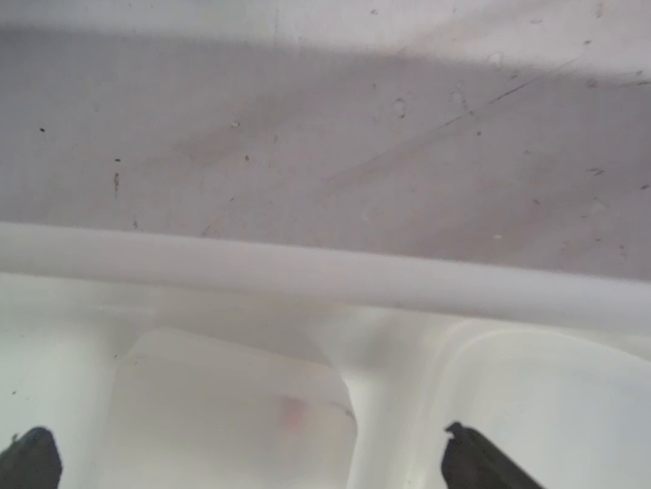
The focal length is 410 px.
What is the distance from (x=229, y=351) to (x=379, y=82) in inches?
3.76

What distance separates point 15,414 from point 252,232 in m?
0.099

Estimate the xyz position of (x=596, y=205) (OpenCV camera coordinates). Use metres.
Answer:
(0.084, -0.012, 0.145)

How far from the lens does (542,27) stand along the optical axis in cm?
14.0

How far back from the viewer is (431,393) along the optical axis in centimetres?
14.0

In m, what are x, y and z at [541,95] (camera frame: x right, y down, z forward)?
(0.067, -0.045, 0.141)

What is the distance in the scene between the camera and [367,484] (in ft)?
0.466

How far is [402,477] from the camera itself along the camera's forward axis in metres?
0.142

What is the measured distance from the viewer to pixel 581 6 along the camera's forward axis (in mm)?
141

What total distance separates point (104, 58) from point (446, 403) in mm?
152

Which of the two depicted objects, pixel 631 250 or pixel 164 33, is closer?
pixel 164 33

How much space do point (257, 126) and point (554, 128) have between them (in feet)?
0.310

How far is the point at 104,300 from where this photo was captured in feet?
0.420

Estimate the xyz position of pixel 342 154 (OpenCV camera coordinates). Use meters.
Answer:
(0.004, -0.028, 0.135)

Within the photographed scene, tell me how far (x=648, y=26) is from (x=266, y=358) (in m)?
0.156

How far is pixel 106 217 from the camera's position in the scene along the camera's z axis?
0.126m

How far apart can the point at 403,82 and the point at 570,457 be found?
11.7 cm

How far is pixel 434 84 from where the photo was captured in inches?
5.39

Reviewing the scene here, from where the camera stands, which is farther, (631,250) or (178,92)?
(631,250)

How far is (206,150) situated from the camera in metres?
0.129
